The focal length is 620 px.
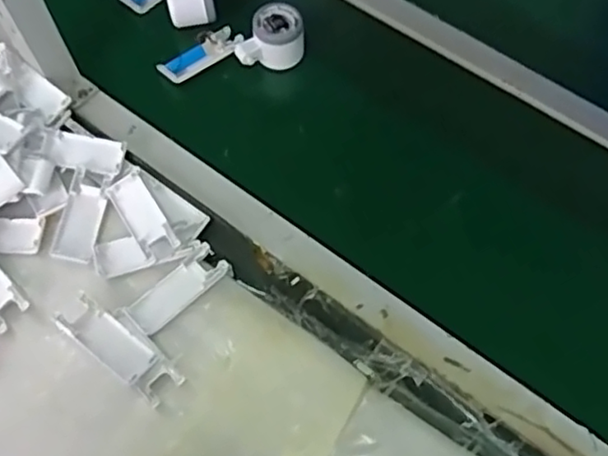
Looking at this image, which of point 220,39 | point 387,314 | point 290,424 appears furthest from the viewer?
point 220,39

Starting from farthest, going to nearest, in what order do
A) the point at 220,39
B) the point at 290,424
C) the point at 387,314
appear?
the point at 220,39 > the point at 387,314 > the point at 290,424

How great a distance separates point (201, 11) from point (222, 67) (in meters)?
0.077

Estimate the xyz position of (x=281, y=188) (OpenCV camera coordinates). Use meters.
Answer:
(-0.029, -0.053, 0.855)

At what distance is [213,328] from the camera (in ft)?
1.960

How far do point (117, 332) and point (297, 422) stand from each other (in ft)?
0.624

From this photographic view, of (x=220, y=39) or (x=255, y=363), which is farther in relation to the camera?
(x=220, y=39)

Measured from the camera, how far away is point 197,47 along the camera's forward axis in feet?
2.551

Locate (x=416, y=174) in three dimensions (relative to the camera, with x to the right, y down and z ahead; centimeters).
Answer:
(15.2, -7.0, 84.1)

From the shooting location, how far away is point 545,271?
0.807 m

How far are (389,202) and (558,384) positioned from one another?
1.076 feet

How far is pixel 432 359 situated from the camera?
1.937 ft

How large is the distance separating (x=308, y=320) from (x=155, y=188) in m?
0.220

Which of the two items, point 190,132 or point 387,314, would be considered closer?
point 387,314

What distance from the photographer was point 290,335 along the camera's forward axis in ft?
1.950

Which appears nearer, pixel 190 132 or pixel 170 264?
pixel 170 264

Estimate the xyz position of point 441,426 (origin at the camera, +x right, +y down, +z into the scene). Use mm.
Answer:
(127, 183, 557)

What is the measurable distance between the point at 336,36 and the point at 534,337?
1.533 ft

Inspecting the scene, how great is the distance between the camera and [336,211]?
86.7 cm

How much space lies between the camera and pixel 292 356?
584 mm

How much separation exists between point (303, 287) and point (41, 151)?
1.040 ft

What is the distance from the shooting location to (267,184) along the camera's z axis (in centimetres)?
85.4

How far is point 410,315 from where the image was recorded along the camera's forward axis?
61.3cm
